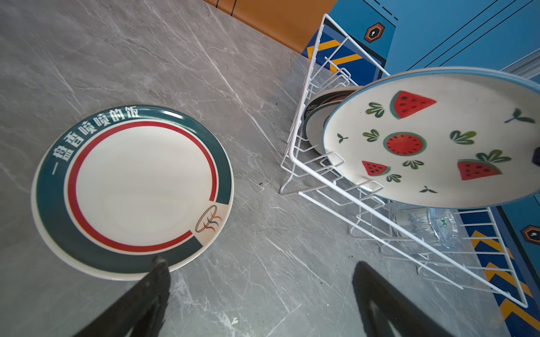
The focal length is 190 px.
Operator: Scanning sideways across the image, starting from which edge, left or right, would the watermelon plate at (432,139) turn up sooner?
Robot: Right.
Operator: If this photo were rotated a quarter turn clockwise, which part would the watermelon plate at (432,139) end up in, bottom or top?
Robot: Bottom.
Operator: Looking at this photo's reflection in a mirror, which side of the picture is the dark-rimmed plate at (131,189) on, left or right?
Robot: Right.
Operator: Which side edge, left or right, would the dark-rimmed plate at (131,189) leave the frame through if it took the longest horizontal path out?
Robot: Right.
